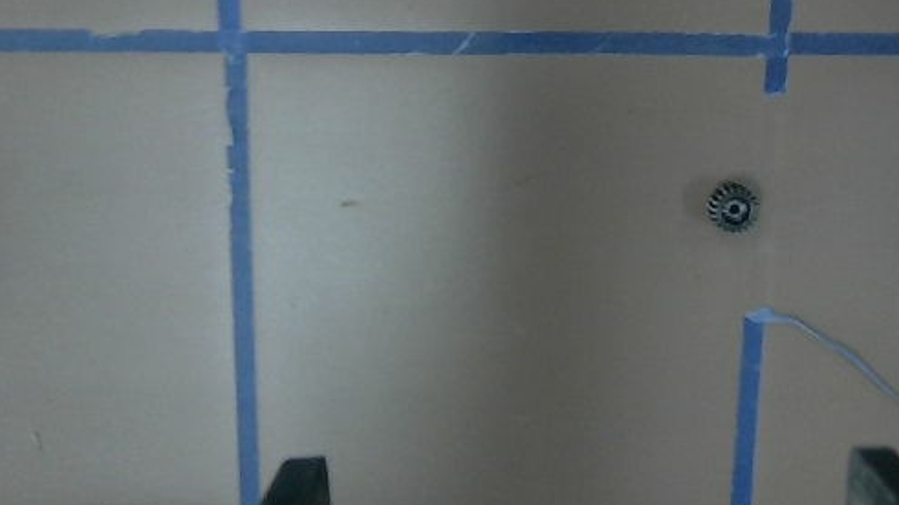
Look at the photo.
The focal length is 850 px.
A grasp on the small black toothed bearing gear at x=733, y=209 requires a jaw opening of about 2.3 cm.
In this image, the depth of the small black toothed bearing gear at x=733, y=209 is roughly 39.1 cm.
